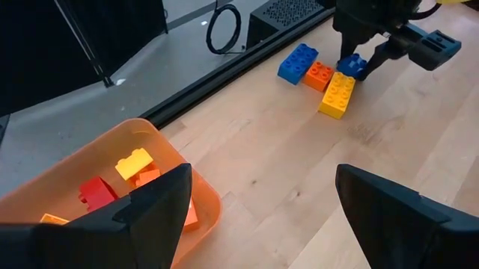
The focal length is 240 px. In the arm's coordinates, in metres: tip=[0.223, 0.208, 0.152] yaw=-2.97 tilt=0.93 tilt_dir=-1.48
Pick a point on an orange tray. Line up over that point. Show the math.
Orange tray: at (45, 175)
Going straight down, the gripper lands at: (236, 242)
Gap right in the image ~ -0.160 m
Gap up in the image ~ 0.035 m
Image right, in the arm's axes = (cos(yaw), sin(yaw)) = (cos(-2.97), sin(-2.97)) = (-0.985, -0.171)
Image up, in the arm's axes = (-sin(yaw), cos(yaw)) = (0.171, -0.985)
Move = gap right * image right + gap up * image up = -0.160 * (-0.985, -0.171) + 0.035 * (0.171, -0.985) = (0.164, -0.007) m
Goal = tip + move = (0.223, 0.208) + (0.164, -0.007) = (0.387, 0.201) m
Distance to move = sqrt(0.164**2 + (-0.007)**2) = 0.164 m
Lined up already (within 0.02 m)? 0.164 >= 0.02, so no
